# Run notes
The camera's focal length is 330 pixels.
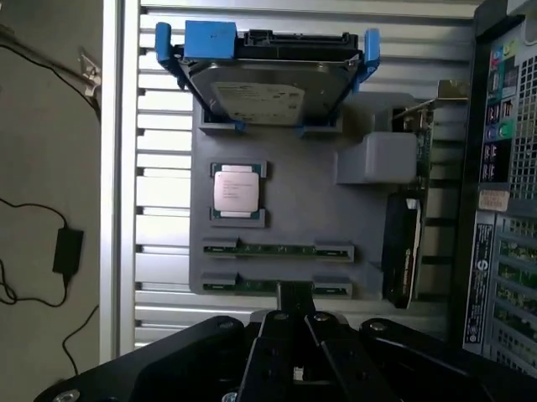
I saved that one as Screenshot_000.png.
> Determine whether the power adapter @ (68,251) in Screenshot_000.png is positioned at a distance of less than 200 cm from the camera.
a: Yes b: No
a
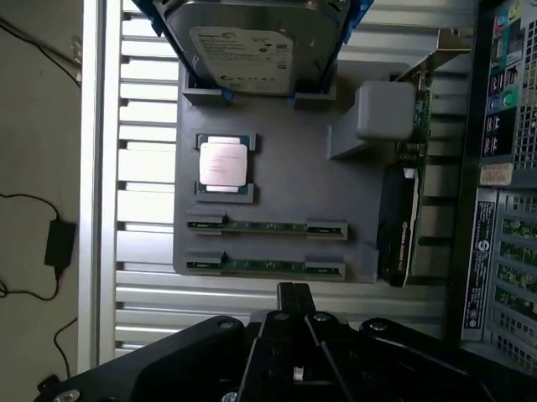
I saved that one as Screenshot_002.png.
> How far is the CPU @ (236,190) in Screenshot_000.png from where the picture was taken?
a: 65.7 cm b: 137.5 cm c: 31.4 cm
c
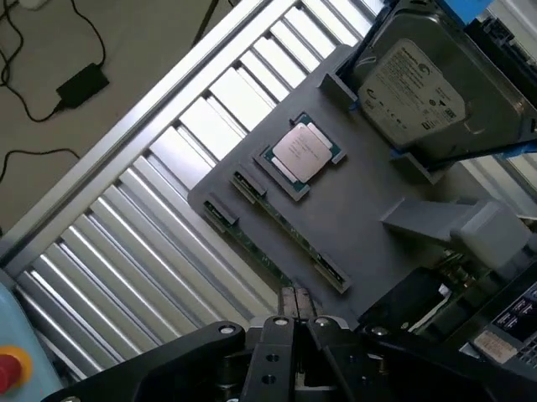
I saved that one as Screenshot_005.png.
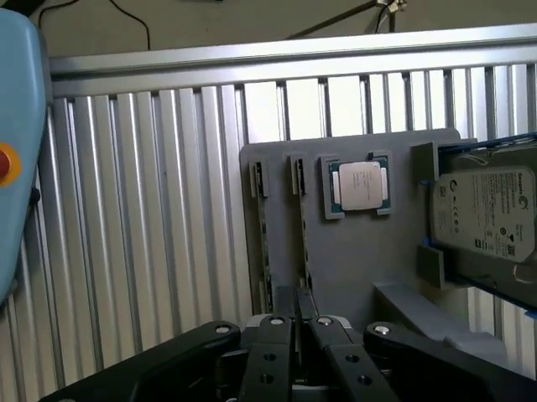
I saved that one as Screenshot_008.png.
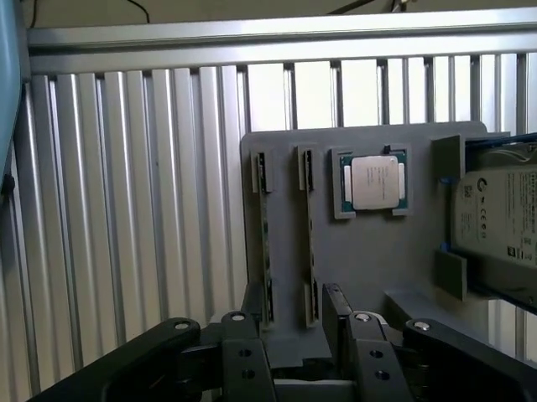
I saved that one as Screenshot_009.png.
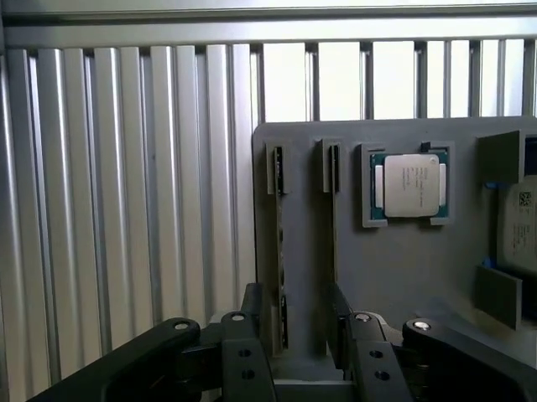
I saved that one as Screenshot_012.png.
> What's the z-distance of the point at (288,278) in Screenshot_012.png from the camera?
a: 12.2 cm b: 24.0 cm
b
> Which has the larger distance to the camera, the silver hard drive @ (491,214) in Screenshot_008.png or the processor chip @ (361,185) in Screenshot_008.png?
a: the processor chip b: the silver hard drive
a
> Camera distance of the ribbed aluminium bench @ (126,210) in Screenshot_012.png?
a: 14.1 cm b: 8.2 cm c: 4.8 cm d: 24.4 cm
d
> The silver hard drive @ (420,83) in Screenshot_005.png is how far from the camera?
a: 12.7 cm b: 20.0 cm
b
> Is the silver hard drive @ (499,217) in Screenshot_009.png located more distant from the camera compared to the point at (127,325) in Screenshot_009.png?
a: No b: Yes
a
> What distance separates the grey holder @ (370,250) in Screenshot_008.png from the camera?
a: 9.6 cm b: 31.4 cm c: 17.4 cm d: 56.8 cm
b
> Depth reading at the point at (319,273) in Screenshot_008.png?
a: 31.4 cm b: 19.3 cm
a
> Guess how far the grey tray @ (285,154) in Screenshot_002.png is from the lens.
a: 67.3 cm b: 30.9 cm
b
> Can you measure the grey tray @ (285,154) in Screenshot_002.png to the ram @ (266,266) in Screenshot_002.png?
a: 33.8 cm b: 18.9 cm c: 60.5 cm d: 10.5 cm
d
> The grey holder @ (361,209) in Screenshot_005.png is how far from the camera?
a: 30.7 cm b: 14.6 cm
a
